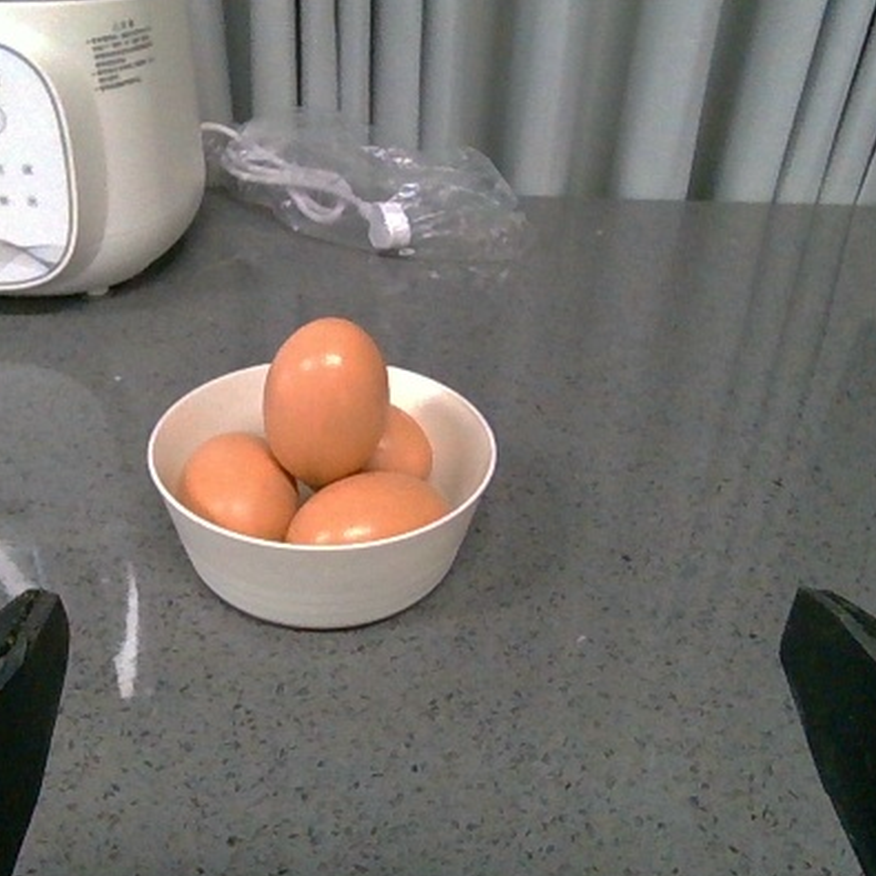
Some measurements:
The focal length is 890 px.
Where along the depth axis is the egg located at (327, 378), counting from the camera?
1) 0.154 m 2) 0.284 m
2
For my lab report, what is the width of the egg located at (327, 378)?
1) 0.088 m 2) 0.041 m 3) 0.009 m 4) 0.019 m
2
